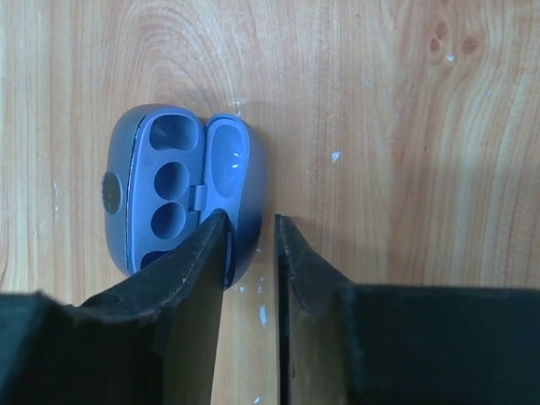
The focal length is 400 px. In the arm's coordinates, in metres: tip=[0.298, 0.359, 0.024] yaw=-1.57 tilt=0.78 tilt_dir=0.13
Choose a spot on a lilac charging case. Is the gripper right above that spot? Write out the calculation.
Lilac charging case: at (182, 190)
Going straight down, the gripper lands at: (245, 226)
Error right in the picture ≈ -0.020 m
Error up in the picture ≈ 0.015 m
Picture right, in the arm's axes = (cos(yaw), sin(yaw)) = (cos(-1.57), sin(-1.57)) = (0.001, -1.000)
Picture up, in the arm's axes = (-sin(yaw), cos(yaw)) = (1.000, 0.001)
Move = error right * picture right + error up * picture up = -0.020 * (0.001, -1.000) + 0.015 * (1.000, 0.001) = (0.015, 0.020) m
New position = tip + move = (0.298, 0.359) + (0.015, 0.020) = (0.313, 0.379) m
Distance to move = sqrt(0.015^2 + 0.020^2) = 0.025 m
Lined up (within 0.02 m)? 0.025 >= 0.02, so no
